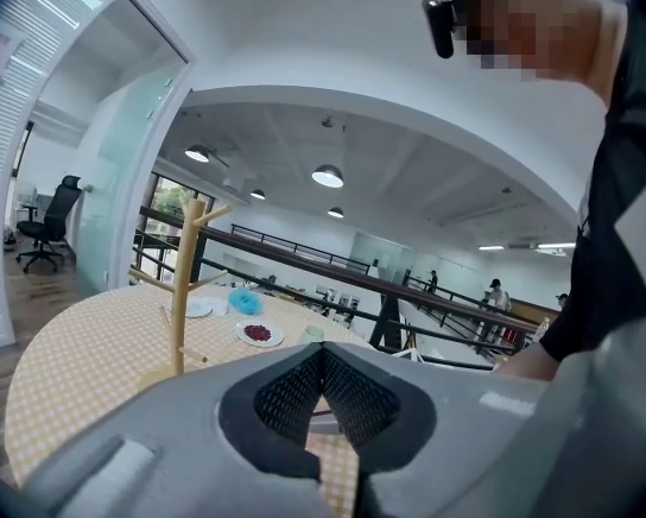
### Which is further into the scene, the surface at <280, 333> or the wooden mug tree?
The surface at <280, 333>.

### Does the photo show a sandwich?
Nope.

### Say the depth of the surface at <348, 193>. Report lengths in feet.
Around 20.1 ft.

### What's the distance from my viewpoint to the surface at <246, 132>? Report lengths in feet.
Around 12.1 ft.

